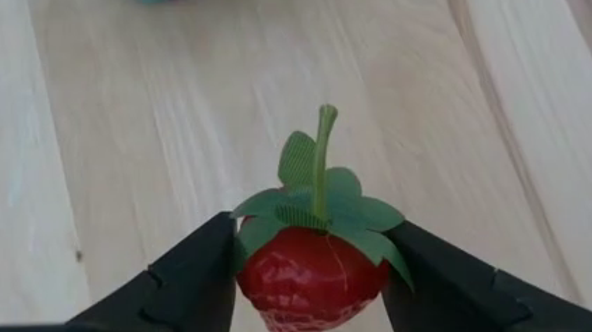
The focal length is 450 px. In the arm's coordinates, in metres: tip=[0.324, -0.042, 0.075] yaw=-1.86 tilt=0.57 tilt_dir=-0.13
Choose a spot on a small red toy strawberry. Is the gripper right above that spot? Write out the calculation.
Small red toy strawberry: at (306, 286)
Spot straight below the gripper: (310, 236)
Offset right in the picture ≈ -0.001 m
Offset up in the picture ≈ -0.010 m
Picture right, in the arm's axes = (cos(yaw), sin(yaw)) = (cos(-1.86), sin(-1.86)) = (-0.285, -0.958)
Picture up, in the arm's axes = (-sin(yaw), cos(yaw)) = (0.958, -0.285)
Move = offset right · picture right + offset up · picture up = -0.001 · (-0.285, -0.958) + (-0.010) · (0.958, -0.285) = (-0.009, 0.004) m
Goal = tip + move = (0.324, -0.042) + (-0.009, 0.004) = (0.315, -0.038) m
Length of the move = √((-0.009)² + 0.004²) = 0.010 m
Lined up (within 0.02 m)? 0.010 < 0.02, so yes
